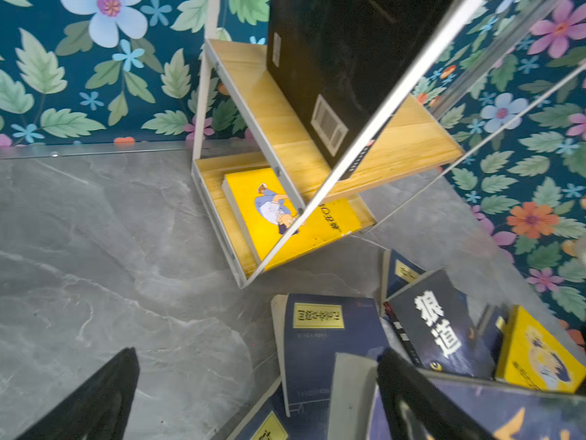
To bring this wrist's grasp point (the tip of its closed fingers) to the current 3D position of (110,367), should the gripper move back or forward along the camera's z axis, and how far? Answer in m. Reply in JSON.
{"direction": "back", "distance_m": 0.020}

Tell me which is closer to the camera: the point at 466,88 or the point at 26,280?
the point at 26,280

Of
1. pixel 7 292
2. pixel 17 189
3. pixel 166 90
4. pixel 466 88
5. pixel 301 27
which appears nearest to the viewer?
pixel 301 27

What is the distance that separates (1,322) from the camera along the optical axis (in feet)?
0.701

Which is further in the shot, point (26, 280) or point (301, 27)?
point (26, 280)

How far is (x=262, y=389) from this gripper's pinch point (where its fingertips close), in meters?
0.255

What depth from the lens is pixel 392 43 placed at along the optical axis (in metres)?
0.139

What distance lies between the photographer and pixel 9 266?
23.7 centimetres

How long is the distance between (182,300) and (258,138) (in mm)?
221

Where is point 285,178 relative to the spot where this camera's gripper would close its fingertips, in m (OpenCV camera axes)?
(0.006, -0.083, 0.105)

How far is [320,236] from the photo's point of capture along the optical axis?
15.64 inches

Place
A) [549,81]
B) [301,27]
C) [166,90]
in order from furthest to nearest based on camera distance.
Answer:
[549,81] > [166,90] > [301,27]

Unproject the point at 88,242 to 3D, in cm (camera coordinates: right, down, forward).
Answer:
(-26.6, 2.8, 28.6)

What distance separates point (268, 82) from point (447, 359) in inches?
18.35

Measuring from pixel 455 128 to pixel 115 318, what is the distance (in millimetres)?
953

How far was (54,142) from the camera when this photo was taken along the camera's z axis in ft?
1.108

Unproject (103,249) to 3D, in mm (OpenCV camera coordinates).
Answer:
(-249, 36, 290)

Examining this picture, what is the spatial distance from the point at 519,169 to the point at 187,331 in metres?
0.867

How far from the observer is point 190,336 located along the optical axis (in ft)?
0.951

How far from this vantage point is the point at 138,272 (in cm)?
29.6

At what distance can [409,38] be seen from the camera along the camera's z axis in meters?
0.131

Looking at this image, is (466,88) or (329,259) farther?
(466,88)

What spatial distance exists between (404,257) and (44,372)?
0.556 m

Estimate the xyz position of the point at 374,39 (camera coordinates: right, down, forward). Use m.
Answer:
(0.044, -0.095, 0.147)

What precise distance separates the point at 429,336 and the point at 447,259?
0.228 metres

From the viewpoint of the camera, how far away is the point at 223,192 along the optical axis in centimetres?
37.0

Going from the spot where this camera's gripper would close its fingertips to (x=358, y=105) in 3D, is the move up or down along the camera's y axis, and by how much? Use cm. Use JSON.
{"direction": "up", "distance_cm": 12.3}
